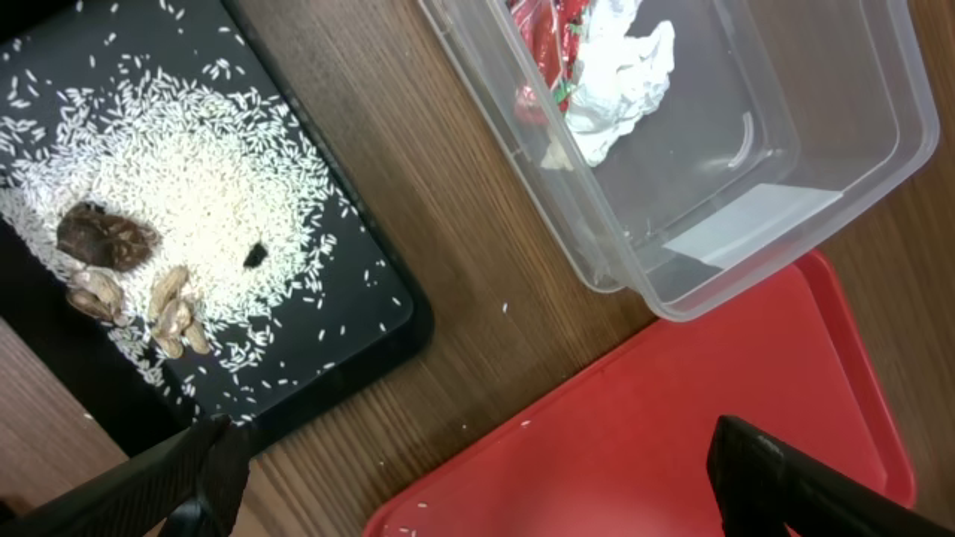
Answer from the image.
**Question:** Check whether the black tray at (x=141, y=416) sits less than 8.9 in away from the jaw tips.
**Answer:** Nope.

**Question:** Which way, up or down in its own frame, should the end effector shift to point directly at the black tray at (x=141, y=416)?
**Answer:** Down.

